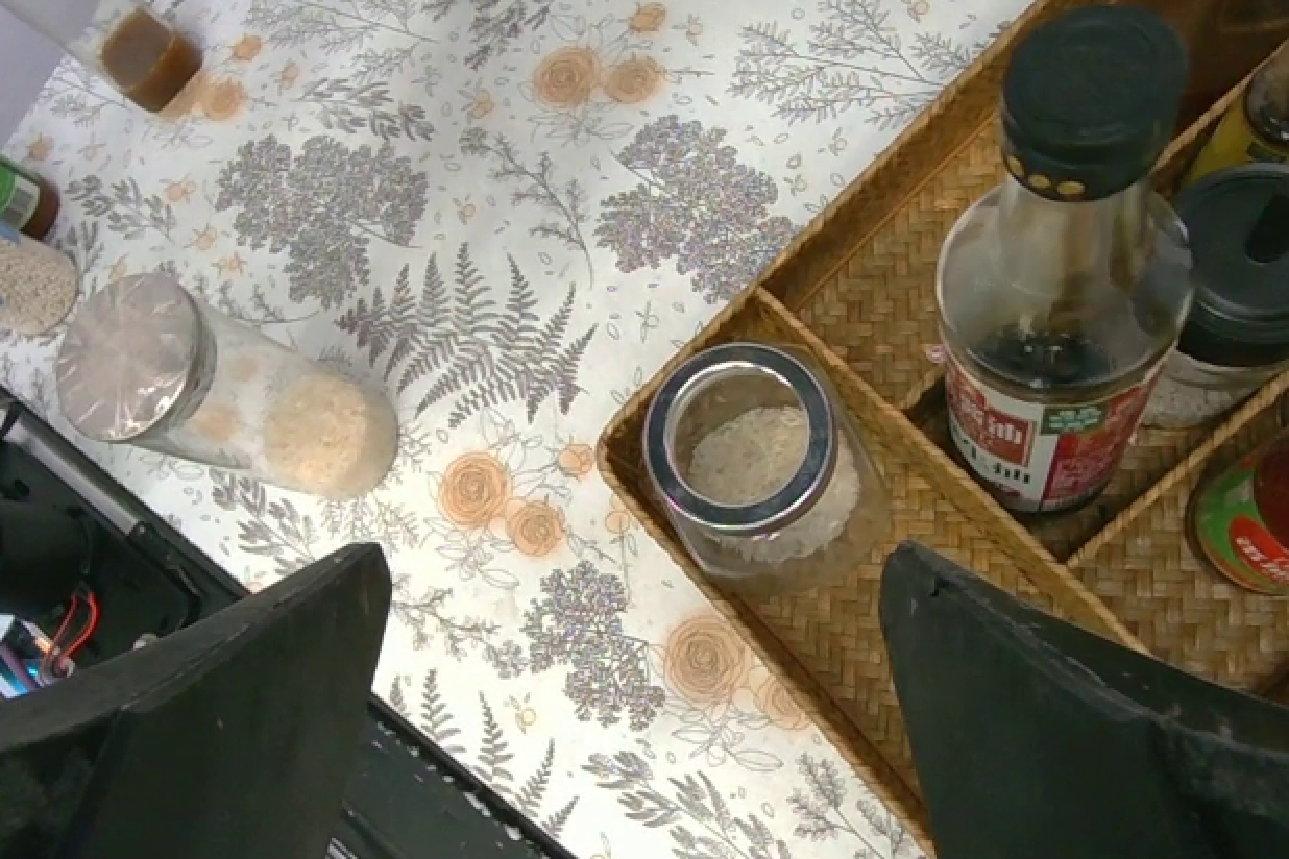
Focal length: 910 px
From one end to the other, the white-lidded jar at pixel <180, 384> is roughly 16.0 cm.
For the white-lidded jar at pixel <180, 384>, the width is 6.0 cm.
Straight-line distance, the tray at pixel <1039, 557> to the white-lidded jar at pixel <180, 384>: 32.5 cm.
